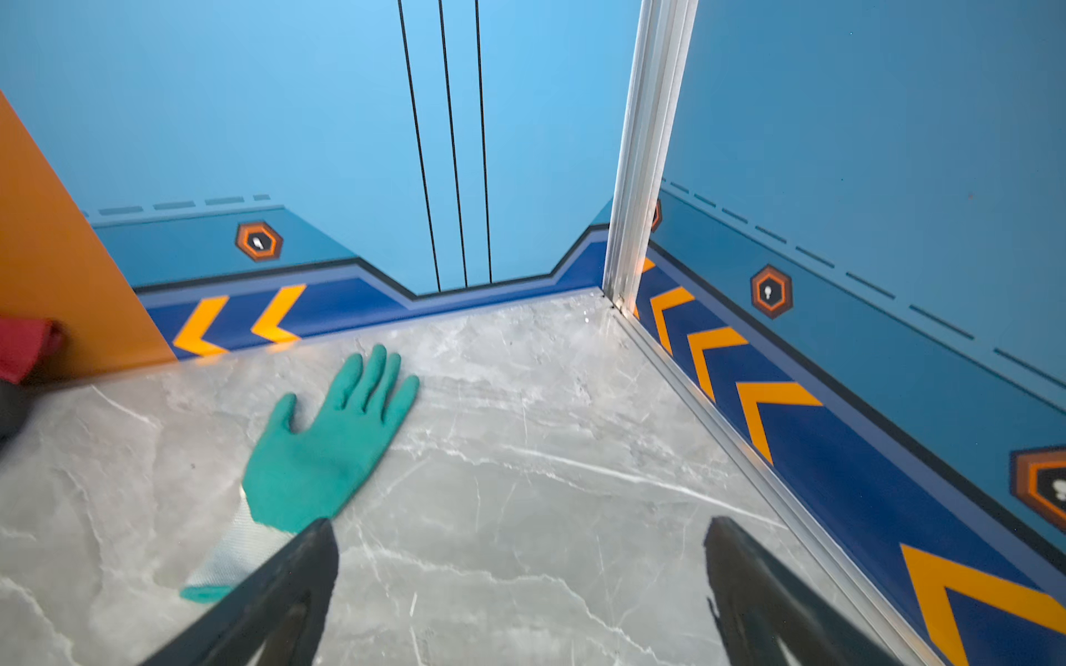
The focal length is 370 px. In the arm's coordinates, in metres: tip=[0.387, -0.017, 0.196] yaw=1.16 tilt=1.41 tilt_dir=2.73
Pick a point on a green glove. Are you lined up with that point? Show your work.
Green glove: at (305, 473)
Going straight down, the gripper lands: below the picture
Error right in the picture ≈ -0.168 m
Error up in the picture ≈ 0.128 m
Picture right, in the arm's axes = (cos(yaw), sin(yaw)) = (cos(1.16), sin(1.16)) = (0.399, 0.917)
Picture up, in the arm's axes = (-sin(yaw), cos(yaw)) = (-0.917, 0.399)
Move = error right * picture right + error up * picture up = -0.168 * (0.399, 0.917) + 0.128 * (-0.917, 0.399) = (-0.184, -0.103) m
Goal = tip + move = (0.387, -0.017) + (-0.184, -0.103) = (0.203, -0.120) m
Distance to move = sqrt((-0.184)^2 + (-0.103)^2) = 0.211 m
Lined up (within 0.02 m)? 0.211 >= 0.02, so no
